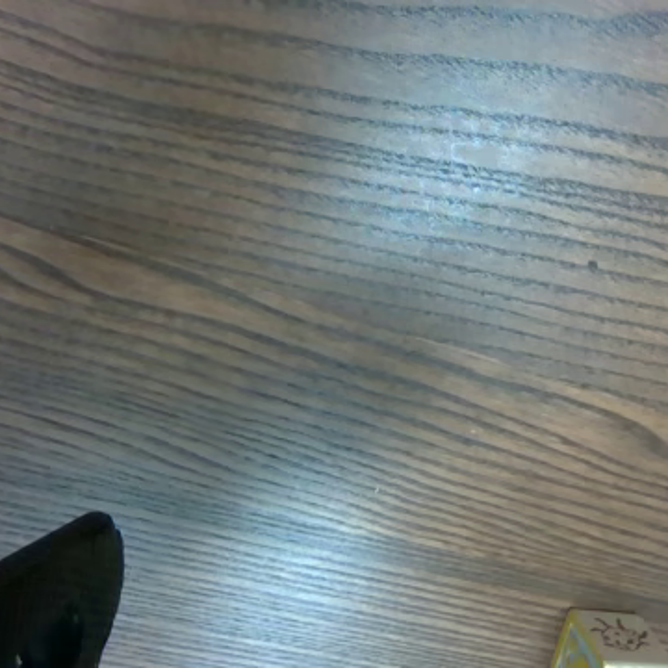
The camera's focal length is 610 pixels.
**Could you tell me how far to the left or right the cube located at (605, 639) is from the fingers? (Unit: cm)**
right: 7.3cm

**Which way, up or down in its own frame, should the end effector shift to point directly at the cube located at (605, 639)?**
down

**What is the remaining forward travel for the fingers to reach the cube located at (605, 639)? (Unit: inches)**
~3.1in

